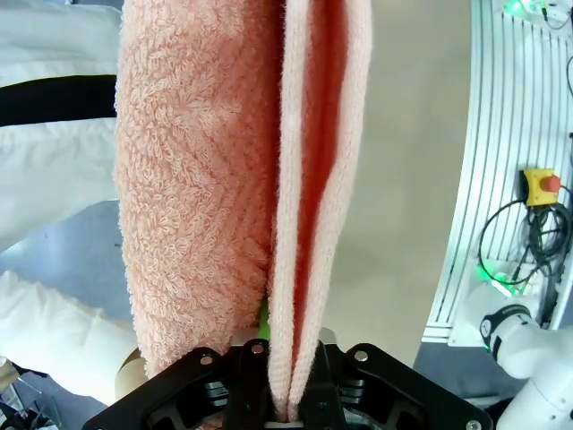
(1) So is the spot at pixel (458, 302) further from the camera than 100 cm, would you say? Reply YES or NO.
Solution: NO
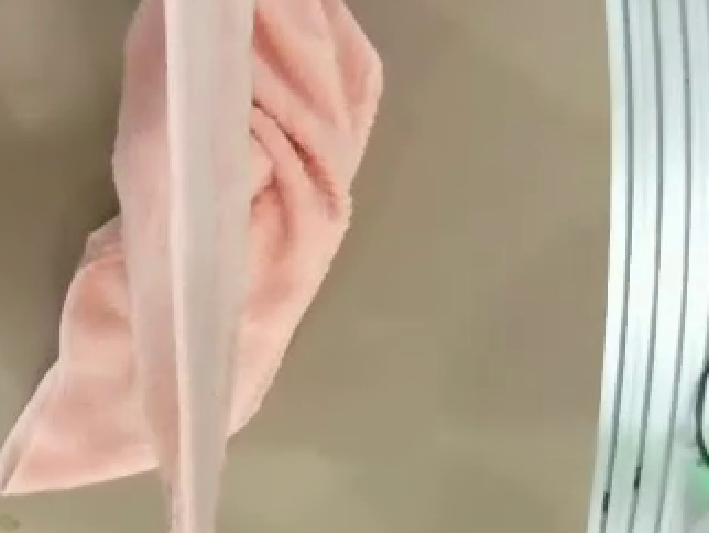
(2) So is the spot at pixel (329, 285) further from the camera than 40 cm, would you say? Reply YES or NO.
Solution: YES
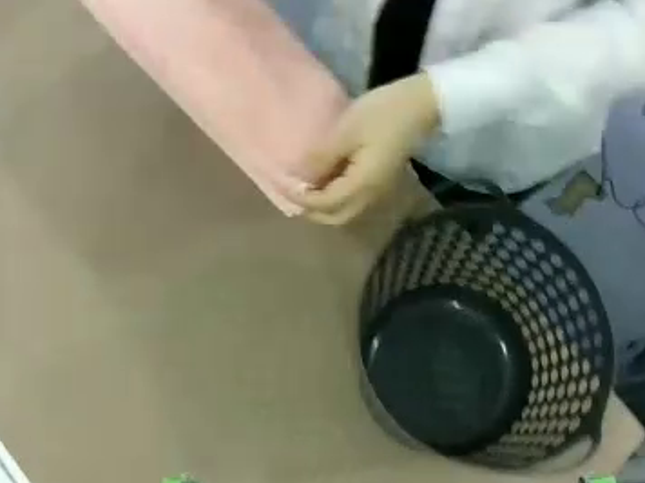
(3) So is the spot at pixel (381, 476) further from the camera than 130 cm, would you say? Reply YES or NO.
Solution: NO
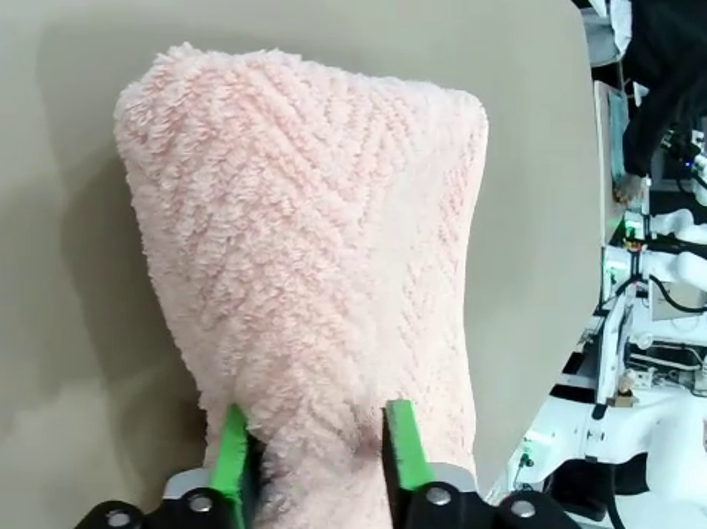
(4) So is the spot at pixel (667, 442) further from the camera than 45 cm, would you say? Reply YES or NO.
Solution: YES
